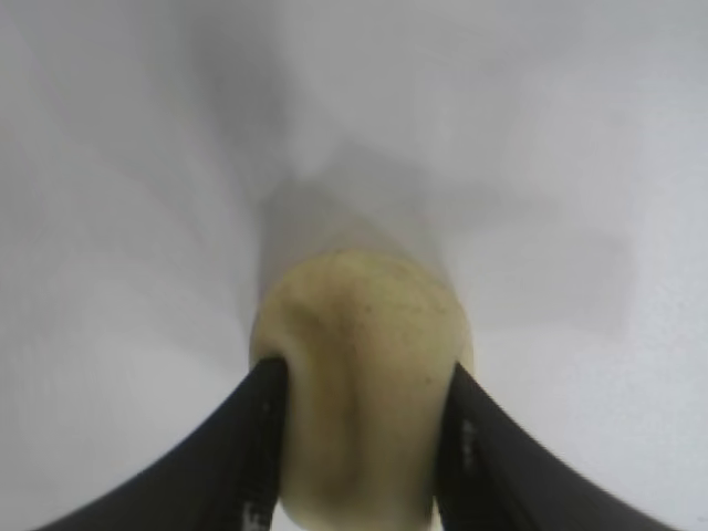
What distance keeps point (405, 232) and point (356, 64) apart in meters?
0.04

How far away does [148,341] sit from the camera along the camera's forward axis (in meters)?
0.15

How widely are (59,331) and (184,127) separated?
0.221ft

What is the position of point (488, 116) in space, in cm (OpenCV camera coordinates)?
(2.7, -2.8, 11.9)

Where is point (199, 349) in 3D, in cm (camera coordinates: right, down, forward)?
(-4.1, 2.5, 14.6)

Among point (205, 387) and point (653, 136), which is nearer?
point (653, 136)

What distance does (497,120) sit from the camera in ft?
0.39

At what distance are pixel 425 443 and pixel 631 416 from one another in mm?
55

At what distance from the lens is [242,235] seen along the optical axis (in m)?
0.14

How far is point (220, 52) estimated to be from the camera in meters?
0.12

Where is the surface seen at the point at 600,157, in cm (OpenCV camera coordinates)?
(5.0, -1.9, 11.7)

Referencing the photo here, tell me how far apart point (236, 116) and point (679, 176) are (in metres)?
0.09

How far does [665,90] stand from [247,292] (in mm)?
100

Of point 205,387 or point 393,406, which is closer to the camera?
point 393,406

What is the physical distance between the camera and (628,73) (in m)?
0.11

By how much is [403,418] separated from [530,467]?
1.22 inches

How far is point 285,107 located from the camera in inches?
4.96

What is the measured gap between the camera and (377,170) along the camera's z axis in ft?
0.41

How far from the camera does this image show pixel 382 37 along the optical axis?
0.12 metres

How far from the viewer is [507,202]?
123 millimetres
